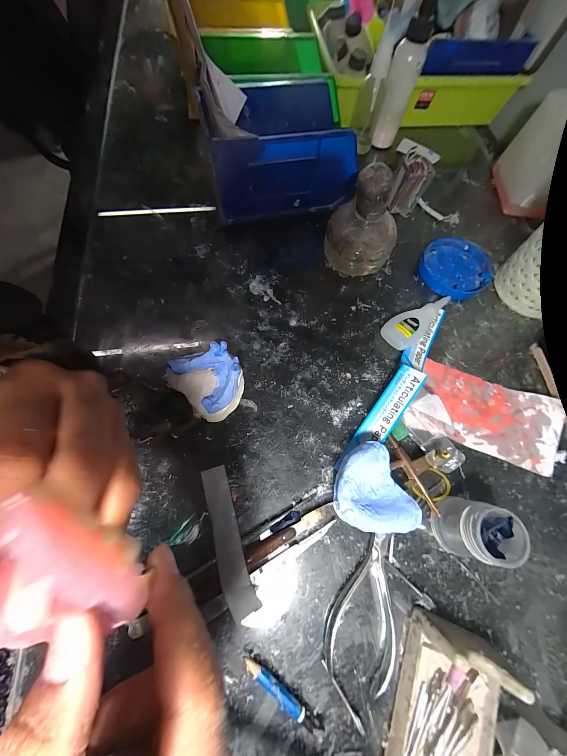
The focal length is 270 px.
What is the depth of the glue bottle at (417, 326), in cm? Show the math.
Endpoints: (380, 334), (450, 299)
Real size ≈ 8.5 cm
Size in the image = √((450 - 380)² + (334 - 299)²) = 78 px
Distance from the camera = focal length × real size / size in the image = 270 × 8.5 / 78 = 29.4 cm
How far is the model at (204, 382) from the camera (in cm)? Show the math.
Endpoints: (175, 359), (223, 420)
Real size ≈ 7.3 cm
Size in the image = √((223 - 175)² + (420 - 359)²) = 78 px
Distance from the camera = focal length × real size / size in the image = 270 × 7.3 / 78 = 25.3 cm
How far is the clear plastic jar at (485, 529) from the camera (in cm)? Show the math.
Endpoints: (429, 518), (530, 545)
Real size ≈ 8.1 cm
Size in the image = √((530 - 429)² + (545 - 518)²) = 105 px
Distance from the camera = focal length × real size / size in the image = 270 × 8.1 / 105 = 20.8 cm
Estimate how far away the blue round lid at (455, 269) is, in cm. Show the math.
Endpoints: (417, 269), (493, 269)
Real size ≈ 9.2 cm
Size in the image = 493 - 417 = 76 px
Distance from the camera = focal length × real size / size in the image = 270 × 9.2 / 76 = 32.7 cm
